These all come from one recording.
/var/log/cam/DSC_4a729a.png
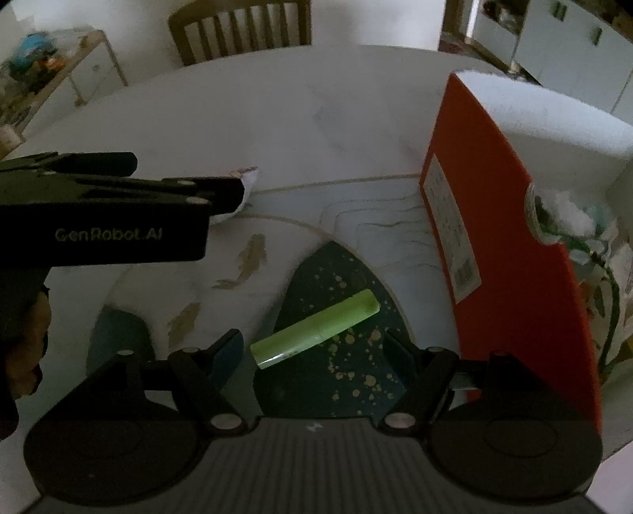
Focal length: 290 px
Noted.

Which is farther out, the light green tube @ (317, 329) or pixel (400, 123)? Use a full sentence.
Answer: Comparing pixel (400, 123) and the light green tube @ (317, 329), the more distant object is pixel (400, 123).
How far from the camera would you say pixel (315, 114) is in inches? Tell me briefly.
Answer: Pixel (315, 114) appears at a camera distance of 12.1 inches.
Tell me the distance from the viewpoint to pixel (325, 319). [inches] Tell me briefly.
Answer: The camera depth at pixel (325, 319) is 6.9 inches.
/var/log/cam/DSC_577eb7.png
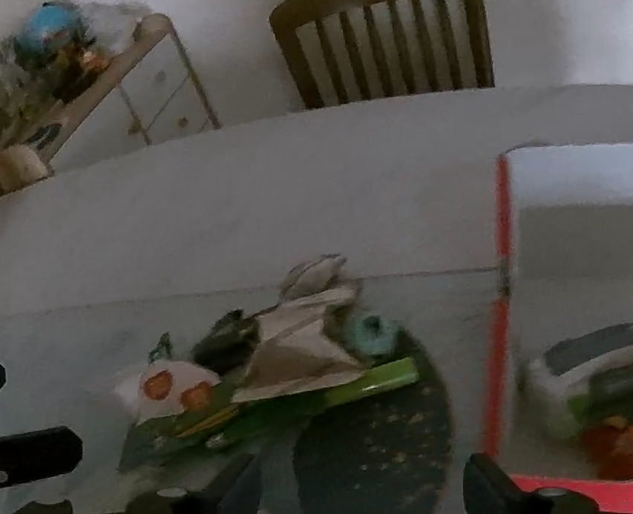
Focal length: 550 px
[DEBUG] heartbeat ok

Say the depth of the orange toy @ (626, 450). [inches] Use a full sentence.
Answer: The orange toy @ (626, 450) lies at roughly 9.5 inches from the camera.
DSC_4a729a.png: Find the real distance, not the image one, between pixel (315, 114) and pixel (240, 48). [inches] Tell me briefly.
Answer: Going straight from pixel (315, 114) to pixel (240, 48) covers 32.1 inches.
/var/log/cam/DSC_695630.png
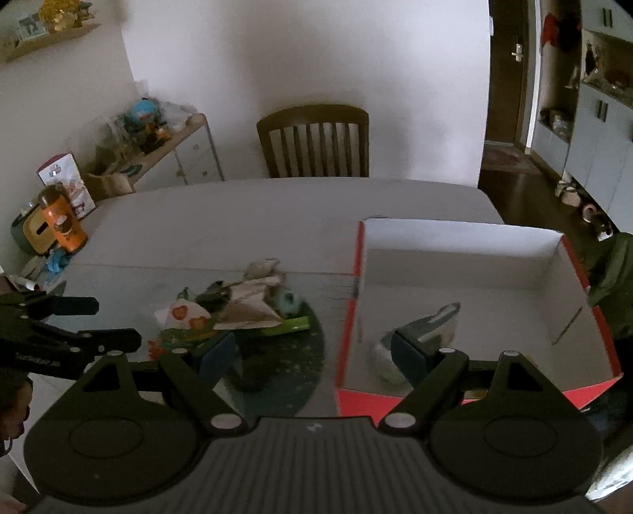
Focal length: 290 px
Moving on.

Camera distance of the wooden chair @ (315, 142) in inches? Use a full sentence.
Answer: In this image, the depth of the wooden chair @ (315, 142) is roughly 44.0 inches.
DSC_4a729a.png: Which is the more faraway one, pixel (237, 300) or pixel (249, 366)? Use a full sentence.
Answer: Ranking pixel (237, 300) and pixel (249, 366) by depth, the farther comes out as pixel (237, 300).
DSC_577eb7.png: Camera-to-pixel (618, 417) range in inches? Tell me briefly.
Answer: Pixel (618, 417) is at a depth of 10.0 inches.
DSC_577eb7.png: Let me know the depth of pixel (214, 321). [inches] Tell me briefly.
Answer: In camera coordinates, pixel (214, 321) has a depth of 18.4 inches.
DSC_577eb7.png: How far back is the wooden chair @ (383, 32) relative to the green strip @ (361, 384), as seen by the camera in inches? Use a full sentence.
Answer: The front-to-back separation from the green strip @ (361, 384) back to the wooden chair @ (383, 32) is 29.5 inches.
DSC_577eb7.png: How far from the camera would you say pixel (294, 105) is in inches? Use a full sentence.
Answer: Seen from the camera, pixel (294, 105) lies at a depth of 49.3 inches.
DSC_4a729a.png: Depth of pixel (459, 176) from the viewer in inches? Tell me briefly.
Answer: The camera's distance to pixel (459, 176) comes out to 6.3 inches.
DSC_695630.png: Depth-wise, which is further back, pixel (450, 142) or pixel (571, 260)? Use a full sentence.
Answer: Comparing how far pixel (450, 142) and pixel (571, 260) are from the camera, the farther is pixel (450, 142).
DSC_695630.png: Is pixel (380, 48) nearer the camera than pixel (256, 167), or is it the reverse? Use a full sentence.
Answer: Looking at pixel (380, 48) and pixel (256, 167), what sits nearer the lens is pixel (380, 48).
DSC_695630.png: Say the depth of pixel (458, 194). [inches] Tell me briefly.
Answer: From the lens, pixel (458, 194) is about 21.5 inches away.
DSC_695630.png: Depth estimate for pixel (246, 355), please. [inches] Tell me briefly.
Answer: Looking through the camera, pixel (246, 355) is about 13.6 inches away.
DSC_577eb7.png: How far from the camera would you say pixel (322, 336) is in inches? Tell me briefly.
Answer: Pixel (322, 336) lies at roughly 13.8 inches from the camera.
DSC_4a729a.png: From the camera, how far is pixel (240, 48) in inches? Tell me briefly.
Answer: The depth of pixel (240, 48) is 31.6 inches.
